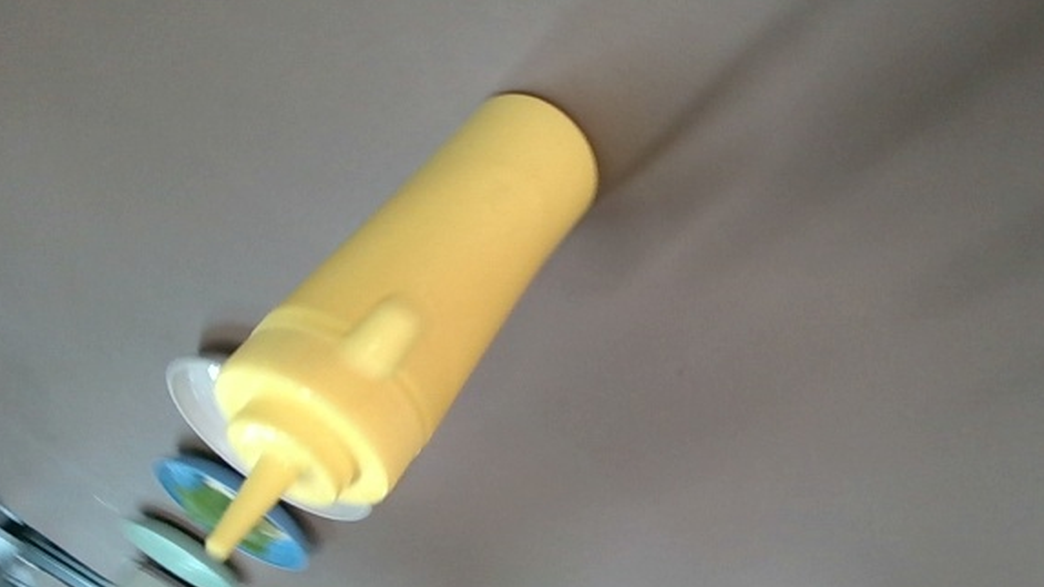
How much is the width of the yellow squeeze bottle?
Approximately 57 millimeters
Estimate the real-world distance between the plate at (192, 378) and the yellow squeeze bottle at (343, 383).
Approximately 448 millimeters
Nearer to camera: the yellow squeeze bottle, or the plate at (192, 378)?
The yellow squeeze bottle
